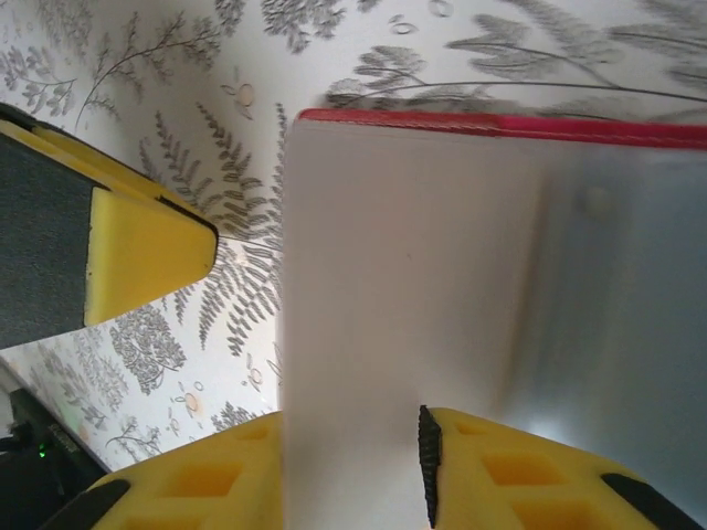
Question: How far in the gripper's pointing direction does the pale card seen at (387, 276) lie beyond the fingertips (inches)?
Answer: around 1.5 inches

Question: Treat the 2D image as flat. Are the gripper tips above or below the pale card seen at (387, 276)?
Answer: below

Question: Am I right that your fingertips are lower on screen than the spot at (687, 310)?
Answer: yes

